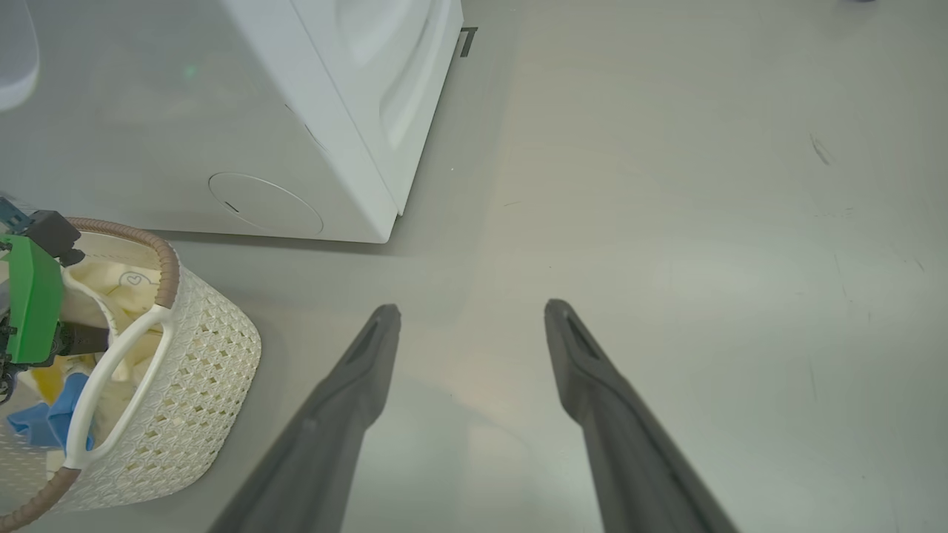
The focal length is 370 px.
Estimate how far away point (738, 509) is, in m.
0.267
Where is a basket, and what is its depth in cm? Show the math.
Pixel: (156, 454)
Opposite edges: (82, 509), (176, 257)
Size in the image = √((176 − 82)² + (509 − 257)²) = 269 px
Physical size ≈ 18.3 cm
Depth = focal length × physical size / size in the image = 370 × 18.3 / 269 = 25.2 cm
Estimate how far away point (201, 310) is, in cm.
29.7
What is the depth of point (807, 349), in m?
0.315
